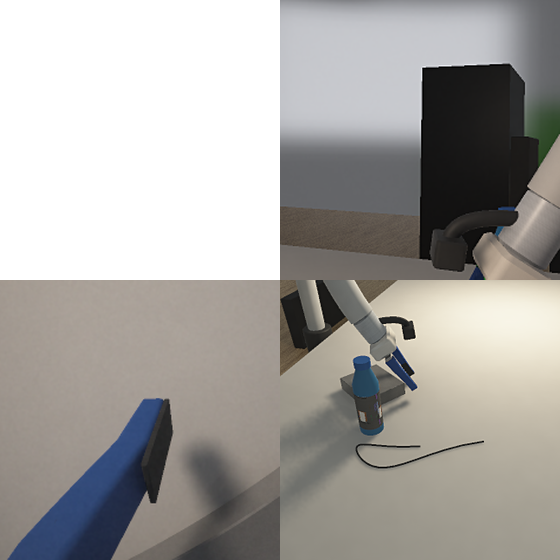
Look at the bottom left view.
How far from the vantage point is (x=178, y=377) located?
0.413ft

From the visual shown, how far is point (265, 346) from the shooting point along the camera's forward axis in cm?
11.6

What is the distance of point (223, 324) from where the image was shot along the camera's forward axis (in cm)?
12.1

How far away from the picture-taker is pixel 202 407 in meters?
0.12

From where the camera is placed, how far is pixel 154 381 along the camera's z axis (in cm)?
12.9

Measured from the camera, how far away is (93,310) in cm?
13.7

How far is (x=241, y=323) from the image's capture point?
0.390 feet
